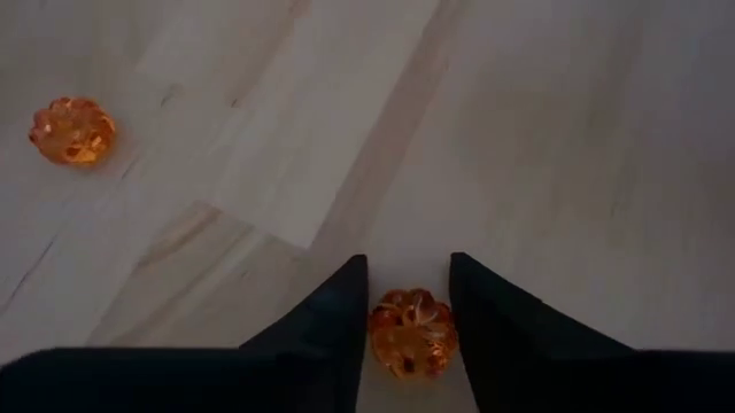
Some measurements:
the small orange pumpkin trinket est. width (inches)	0.8
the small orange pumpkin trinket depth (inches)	3.5
